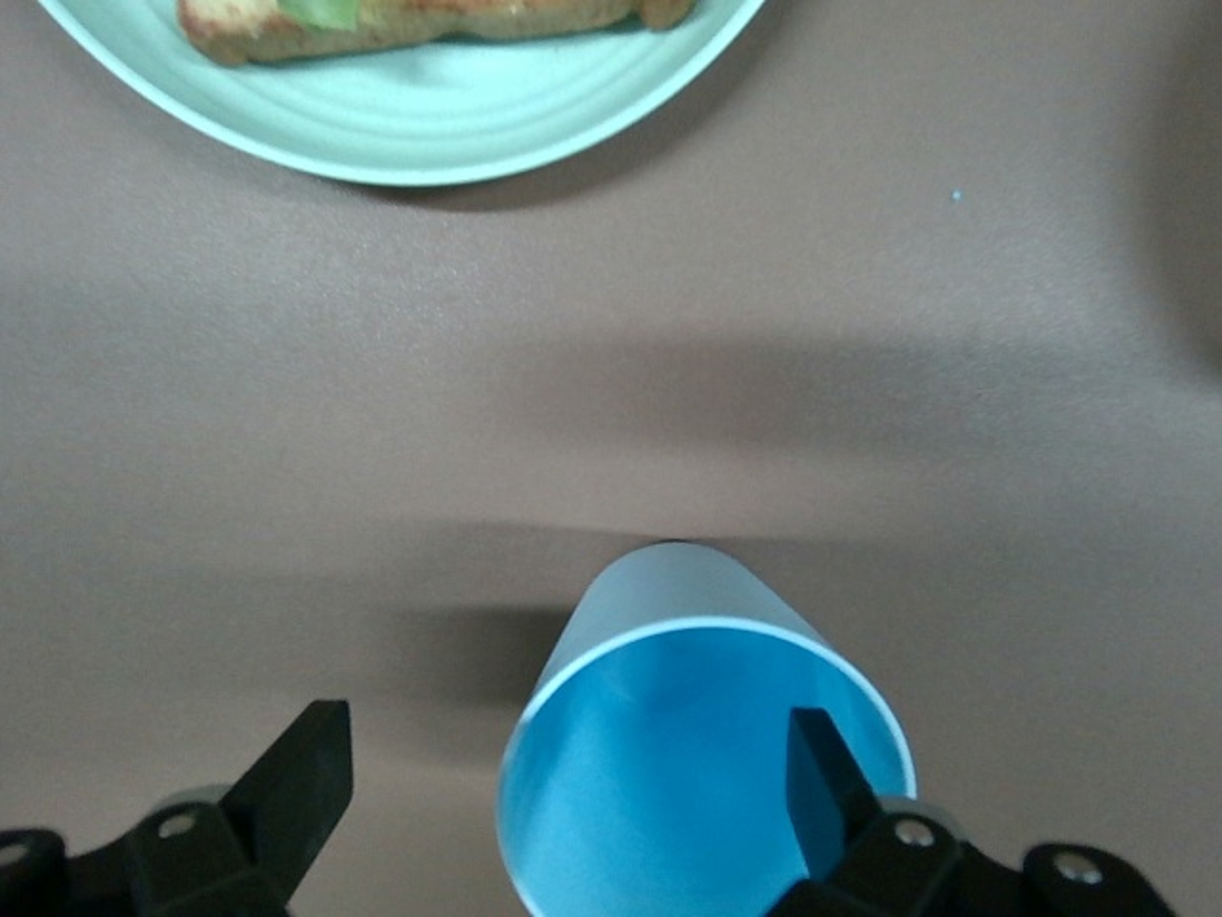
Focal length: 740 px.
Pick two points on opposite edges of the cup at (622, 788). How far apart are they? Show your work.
Physical size ~ 7.3 cm
Edges: (512, 876), (818, 635)
Apparent size = sqrt((818 - 512)**2 + (876 - 635)**2) = 390 px
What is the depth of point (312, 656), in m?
0.215
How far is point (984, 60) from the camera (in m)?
0.189
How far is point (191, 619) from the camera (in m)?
0.213
